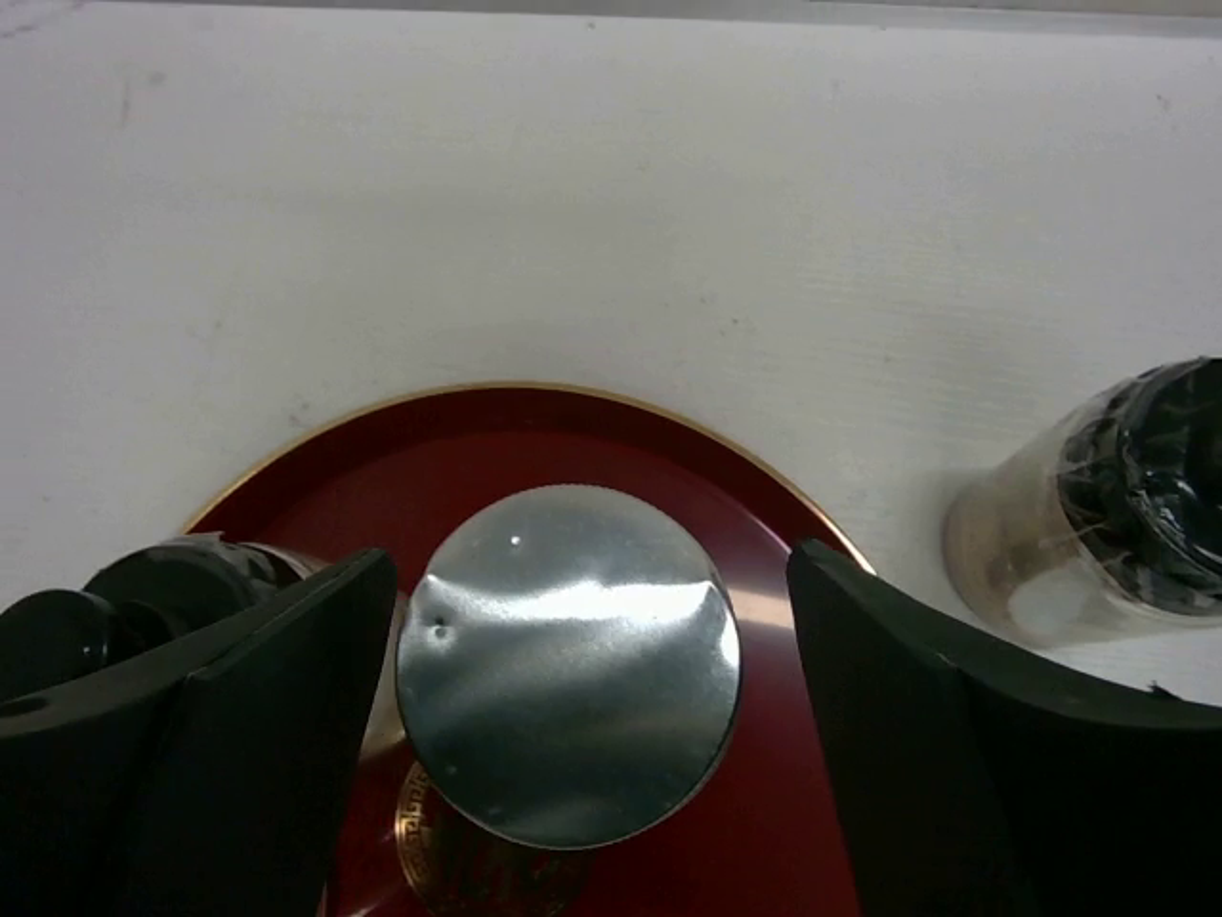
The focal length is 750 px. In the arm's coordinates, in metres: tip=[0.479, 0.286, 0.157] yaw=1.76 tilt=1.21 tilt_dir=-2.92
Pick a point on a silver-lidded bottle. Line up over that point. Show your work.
Silver-lidded bottle: pixel (568, 660)
Where the gripper would land: (589, 562)
Gap right in the picture ≈ 0.000 m
Gap up in the picture ≈ -0.021 m
Picture right, in the arm's axes = (cos(yaw), sin(yaw)) = (cos(1.76), sin(1.76)) = (-0.188, 0.982)
Picture up, in the arm's axes = (-sin(yaw), cos(yaw)) = (-0.982, -0.188)
Move = gap right × picture right + gap up × picture up = 0.000 × (-0.188, 0.982) + (-0.021) × (-0.982, -0.188) = (0.021, 0.004) m
Goal = tip + move = (0.479, 0.286) + (0.021, 0.004) = (0.500, 0.290) m
Length of the move = √(0.021² + 0.004²) = 0.021 m
Lined up to begin with (within 0.02 m)? 0.021 ≥ 0.02, so no
